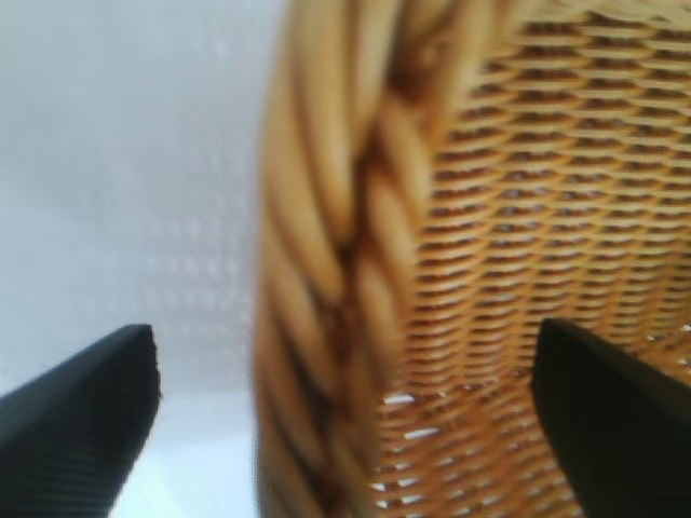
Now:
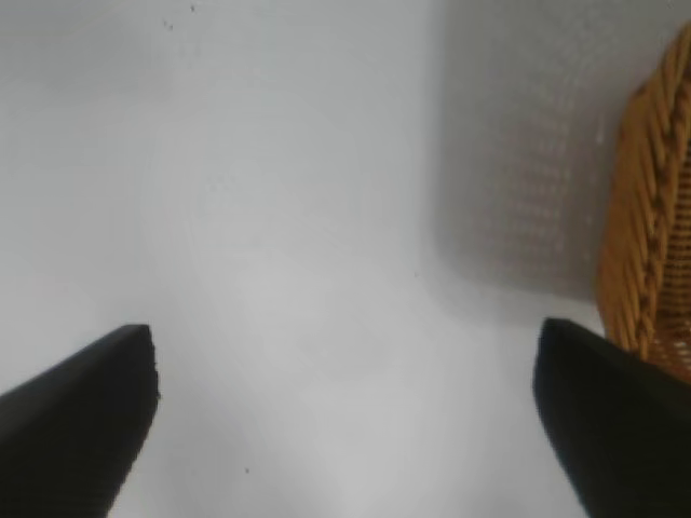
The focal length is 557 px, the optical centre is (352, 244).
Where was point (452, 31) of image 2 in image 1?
out of view
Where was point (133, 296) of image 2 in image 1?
out of view
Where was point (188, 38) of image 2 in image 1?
out of view
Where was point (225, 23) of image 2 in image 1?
out of view
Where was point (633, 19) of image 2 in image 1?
out of view
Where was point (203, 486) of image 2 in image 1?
out of view
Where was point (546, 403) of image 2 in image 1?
on the gripper
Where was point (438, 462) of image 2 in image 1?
out of view
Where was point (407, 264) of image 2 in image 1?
out of view
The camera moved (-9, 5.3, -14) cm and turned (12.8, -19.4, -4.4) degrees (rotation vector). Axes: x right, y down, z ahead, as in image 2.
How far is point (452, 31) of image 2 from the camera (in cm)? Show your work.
Same point in image 1: out of view, so can't triangulate
Depth by eye: about 27.3 cm
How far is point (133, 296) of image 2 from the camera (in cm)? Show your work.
Same point in image 1: out of view, so can't triangulate
Depth by eye: about 31.4 cm
